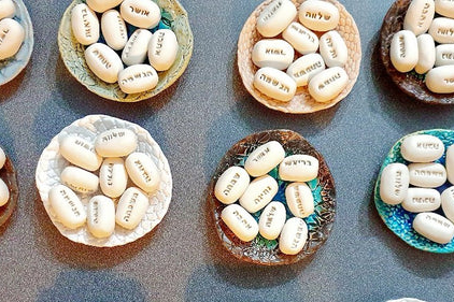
the brown ceramic bowl near column 313, row 220 est. width (millimeters) ... 101
gripper opening for the ceramic bowl near column 59, row 163 (millimeters) ... 100
